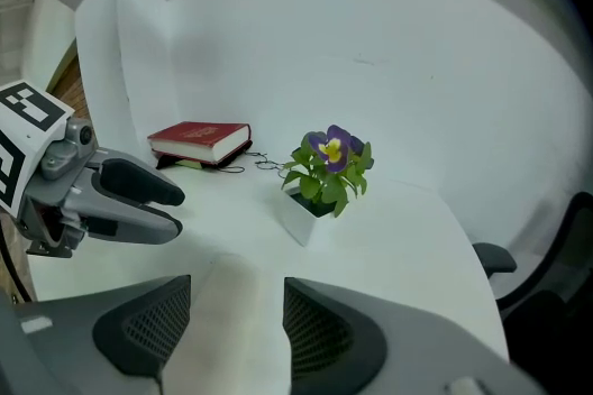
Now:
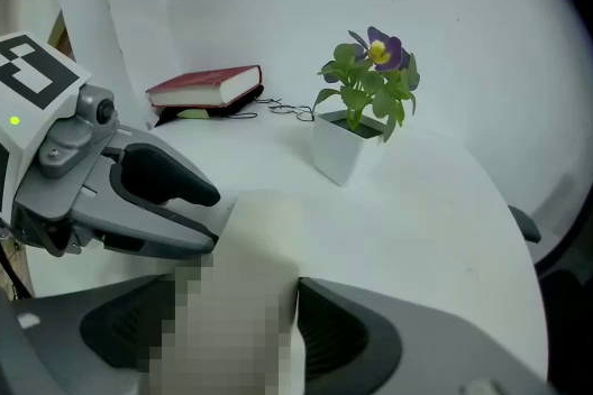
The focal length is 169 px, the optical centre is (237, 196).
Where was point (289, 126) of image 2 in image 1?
[270, 183]
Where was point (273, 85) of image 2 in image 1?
[261, 140]
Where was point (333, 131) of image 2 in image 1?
[295, 206]
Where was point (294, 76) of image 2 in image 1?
[279, 135]
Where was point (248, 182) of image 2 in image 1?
[229, 239]
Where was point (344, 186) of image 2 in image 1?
[306, 247]
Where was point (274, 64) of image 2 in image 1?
[262, 123]
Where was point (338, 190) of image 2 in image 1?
[302, 249]
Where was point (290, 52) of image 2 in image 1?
[276, 113]
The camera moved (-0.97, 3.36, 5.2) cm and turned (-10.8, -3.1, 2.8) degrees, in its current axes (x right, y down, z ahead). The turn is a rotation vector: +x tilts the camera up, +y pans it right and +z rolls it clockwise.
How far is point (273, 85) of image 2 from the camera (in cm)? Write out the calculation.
Match in image 1: (261, 140)
Lens distortion: too large to triangulate
Depth by eye ≈ 39.5 cm
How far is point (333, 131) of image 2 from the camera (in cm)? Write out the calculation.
Match in image 1: (295, 206)
Lens distortion: too large to triangulate
Depth by eye ≈ 14.7 cm
